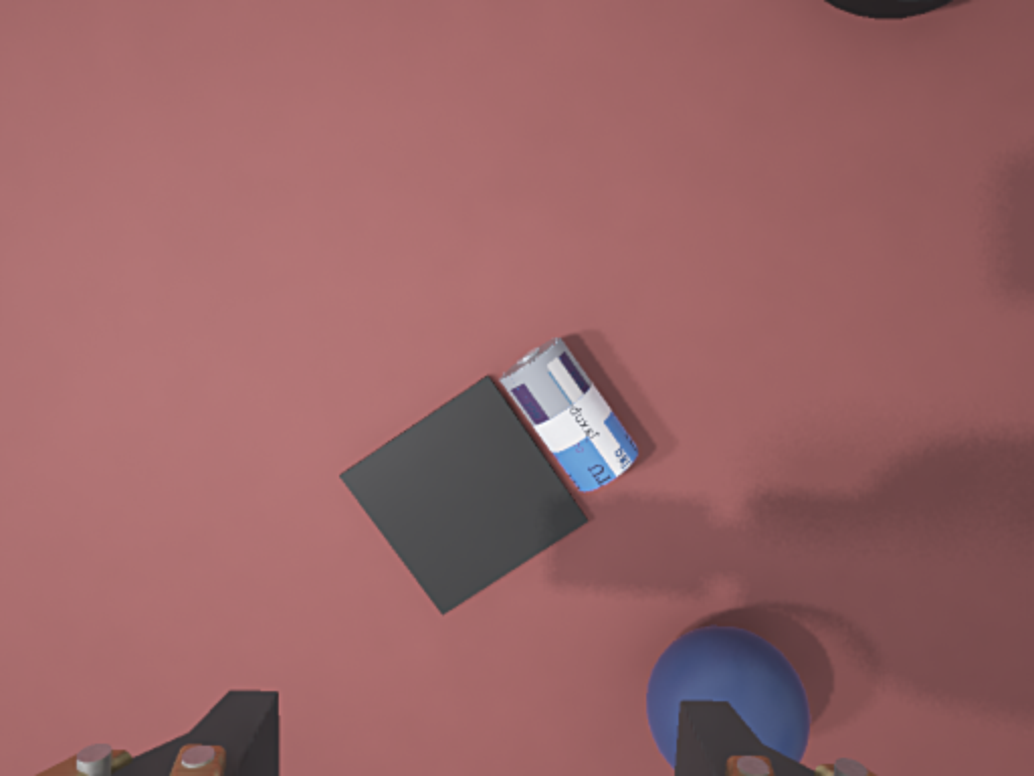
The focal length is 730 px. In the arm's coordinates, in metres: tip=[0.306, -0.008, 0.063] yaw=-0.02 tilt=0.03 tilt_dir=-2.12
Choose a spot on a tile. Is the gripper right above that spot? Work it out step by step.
Tile: at (465, 496)
Spot straight below the gripper: (494, 504)
Offset right in the picture ≈ -0.011 m
Offset up in the picture ≈ 0.003 m
Picture right, in the arm's axes = (cos(yaw), sin(yaw)) = (cos(-0.02), sin(-0.02)) = (1.000, -0.020)
Picture up, in the arm's axes = (-sin(yaw), cos(yaw)) = (0.020, 1.000)
Move = offset right × picture right + offset up × picture up = -0.011 × (1.000, -0.020) + 0.003 × (0.020, 1.000) = (-0.011, 0.003) m
Goal = tip + move = (0.306, -0.008) + (-0.011, 0.003) = (0.295, -0.005) m
Length of the move = √((-0.011)² + 0.003²) = 0.011 m
Lined up (within 0.02 m)? 0.011 < 0.02, so yes
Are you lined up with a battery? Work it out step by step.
Battery: at (570, 415)
Spot straight below the gripper: (494, 504)
Offset right in the picture ≈ 0.025 m
Offset up in the picture ≈ 0.040 m
Picture right, in the arm's axes = (cos(yaw), sin(yaw)) = (cos(-0.02), sin(-0.02)) = (1.000, -0.020)
Picture up, in the arm's axes = (-sin(yaw), cos(yaw)) = (0.020, 1.000)
Move = offset right × picture right + offset up × picture up = 0.025 × (1.000, -0.020) + 0.040 × (0.020, 1.000) = (0.026, 0.040) m
Goal = tip + move = (0.306, -0.008) + (0.026, 0.040) = (0.332, 0.032) m
Length of the move = √(0.026² + 0.040²) = 0.048 m
Lined up (within 0.02 m)? 0.048 ≥ 0.02, so no
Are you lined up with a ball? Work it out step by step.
Ball: at (730, 677)
Spot straight below the gripper: (494, 504)
Offset right in the picture ≈ 0.081 m
Offset up in the picture ≈ -0.043 m
Picture right, in the arm's axes = (cos(yaw), sin(yaw)) = (cos(-0.02), sin(-0.02)) = (1.000, -0.020)
Picture up, in the arm's axes = (-sin(yaw), cos(yaw)) = (0.020, 1.000)
Move = offset right × picture right + offset up × picture up = 0.081 × (1.000, -0.020) + (-0.043) × (0.020, 1.000) = (0.080, -0.045) m
Goal = tip + move = (0.306, -0.008) + (0.080, -0.045) = (0.386, -0.053) m
Length of the move = √(0.080² + (-0.045)²) = 0.092 m
Lined up (within 0.02 m)? 0.092 ≥ 0.02, so no
